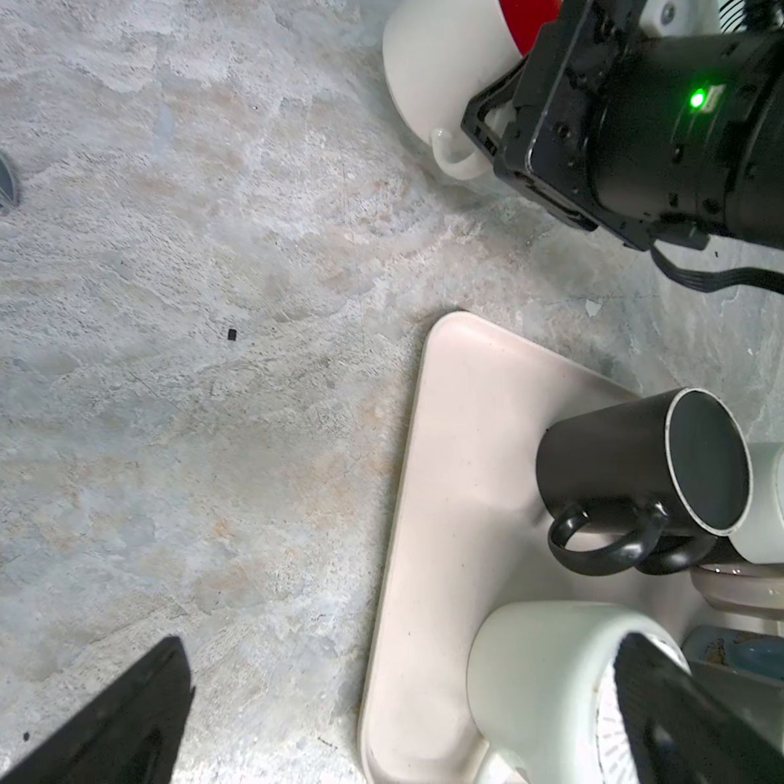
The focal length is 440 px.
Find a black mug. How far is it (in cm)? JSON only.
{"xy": [641, 466], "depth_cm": 24.3}
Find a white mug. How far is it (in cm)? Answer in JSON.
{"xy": [541, 690], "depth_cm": 20.4}
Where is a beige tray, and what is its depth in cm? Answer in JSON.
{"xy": [468, 553], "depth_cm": 27.7}
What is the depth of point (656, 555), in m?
0.284
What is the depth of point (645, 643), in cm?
8.8
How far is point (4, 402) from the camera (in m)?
0.193
